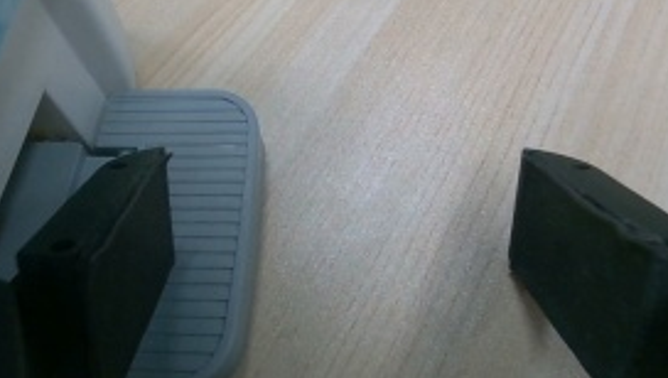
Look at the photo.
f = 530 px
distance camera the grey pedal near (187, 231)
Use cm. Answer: 11.3 centimeters
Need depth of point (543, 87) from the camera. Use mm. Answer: 132 millimeters
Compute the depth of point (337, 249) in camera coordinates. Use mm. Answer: 118 millimeters
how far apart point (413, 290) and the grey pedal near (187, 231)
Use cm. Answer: 4.9 centimeters
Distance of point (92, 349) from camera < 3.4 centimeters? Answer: no
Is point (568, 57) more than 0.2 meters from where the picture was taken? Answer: no
